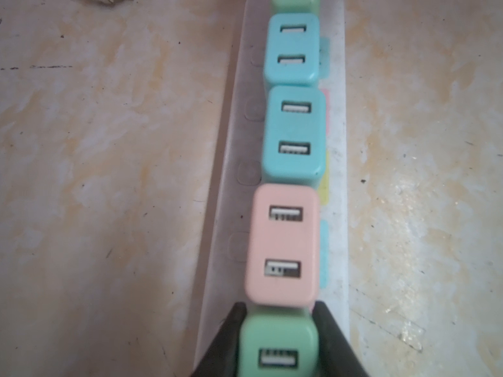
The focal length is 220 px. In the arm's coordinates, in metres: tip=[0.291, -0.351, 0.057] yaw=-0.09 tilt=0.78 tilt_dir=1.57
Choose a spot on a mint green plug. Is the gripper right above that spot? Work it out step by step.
Mint green plug: at (278, 351)
Going straight down, the gripper lands at: (278, 314)
Error right in the image ≈ 0.002 m
Error up in the image ≈ -0.006 m
Image right, in the arm's axes = (cos(yaw), sin(yaw)) = (cos(-0.09), sin(-0.09)) = (0.996, -0.090)
Image up, in the arm's axes = (-sin(yaw), cos(yaw)) = (0.090, 0.996)
Move = error right · image right + error up · image up = 0.002 · (0.996, -0.090) + (-0.006) · (0.090, 0.996) = (0.001, -0.006) m
Goal = tip + move = (0.291, -0.351) + (0.001, -0.006) = (0.292, -0.357) m
Distance to move = √(0.001² + (-0.006)²) = 0.006 m
Lined up (within 0.02 m)? 0.006 < 0.02, so yes
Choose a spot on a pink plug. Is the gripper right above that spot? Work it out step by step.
Pink plug: at (283, 244)
Going straight down, the gripper lands at: (278, 314)
Error right in the image ≈ 0.005 m
Error up in the image ≈ 0.025 m
Image right, in the arm's axes = (cos(yaw), sin(yaw)) = (cos(-0.09), sin(-0.09)) = (0.996, -0.090)
Image up, in the arm's axes = (-sin(yaw), cos(yaw)) = (0.090, 0.996)
Move = error right · image right + error up · image up = 0.005 · (0.996, -0.090) + 0.025 · (0.090, 0.996) = (0.007, 0.024) m
Goal = tip + move = (0.291, -0.351) + (0.007, 0.024) = (0.298, -0.327) m
Distance to move = √(0.007² + 0.024²) = 0.025 m
Lined up (within 0.02 m)? 0.025 ≥ 0.02, so no
